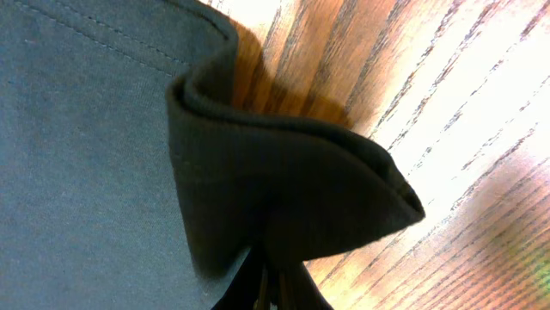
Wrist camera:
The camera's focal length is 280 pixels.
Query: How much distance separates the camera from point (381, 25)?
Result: around 7.2 centimeters
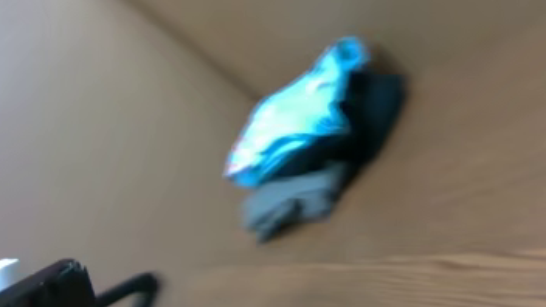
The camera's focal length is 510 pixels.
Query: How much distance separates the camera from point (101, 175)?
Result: around 107.4 centimeters
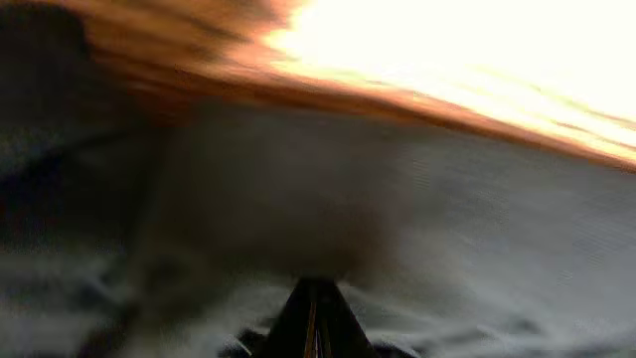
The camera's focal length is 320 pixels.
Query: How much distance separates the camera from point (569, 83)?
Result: around 8.2 centimeters
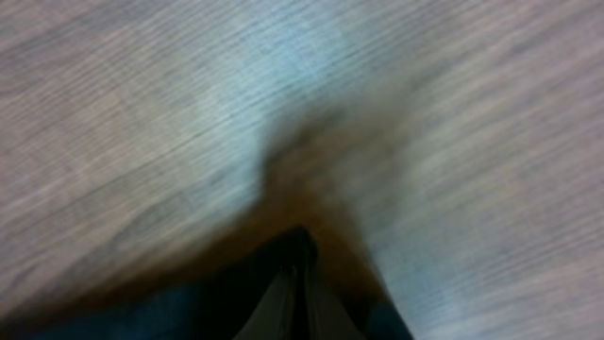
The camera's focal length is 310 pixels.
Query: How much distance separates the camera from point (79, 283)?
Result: around 16.9 centimeters
